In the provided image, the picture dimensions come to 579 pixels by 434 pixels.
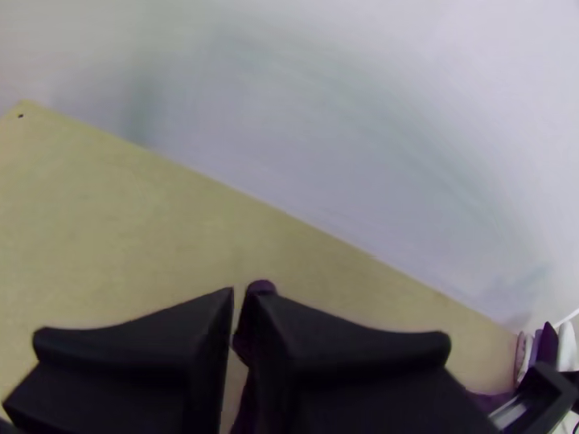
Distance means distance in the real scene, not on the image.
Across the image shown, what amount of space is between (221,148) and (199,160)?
1.54 inches

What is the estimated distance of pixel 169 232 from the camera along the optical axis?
206mm

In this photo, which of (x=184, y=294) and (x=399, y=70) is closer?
(x=184, y=294)

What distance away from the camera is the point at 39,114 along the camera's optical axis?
19.5cm

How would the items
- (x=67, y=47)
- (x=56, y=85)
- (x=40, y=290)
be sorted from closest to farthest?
(x=40, y=290), (x=67, y=47), (x=56, y=85)

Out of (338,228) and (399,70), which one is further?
(338,228)

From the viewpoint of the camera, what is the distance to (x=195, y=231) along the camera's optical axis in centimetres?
21.8

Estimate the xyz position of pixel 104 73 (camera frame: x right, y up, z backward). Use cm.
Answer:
(-21.4, 17.8, -24.6)

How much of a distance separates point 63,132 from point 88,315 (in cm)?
19.2

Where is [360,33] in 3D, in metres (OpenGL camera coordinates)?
(0.073, 0.167, -0.210)

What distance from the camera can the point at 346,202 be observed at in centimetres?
36.2

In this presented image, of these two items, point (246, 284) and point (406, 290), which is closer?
point (246, 284)

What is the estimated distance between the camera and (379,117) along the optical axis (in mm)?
274

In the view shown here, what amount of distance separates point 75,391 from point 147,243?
18.0 centimetres

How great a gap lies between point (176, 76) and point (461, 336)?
498 millimetres

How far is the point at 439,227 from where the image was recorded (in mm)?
370

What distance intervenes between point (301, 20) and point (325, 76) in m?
0.062

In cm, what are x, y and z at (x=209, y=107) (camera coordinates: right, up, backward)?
(-8.6, 12.5, -28.6)

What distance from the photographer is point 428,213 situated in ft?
1.162

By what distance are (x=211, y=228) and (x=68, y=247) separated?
0.119m

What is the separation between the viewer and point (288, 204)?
1.235ft

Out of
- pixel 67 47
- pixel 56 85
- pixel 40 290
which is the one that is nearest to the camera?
pixel 40 290

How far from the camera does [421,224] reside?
1.216 feet
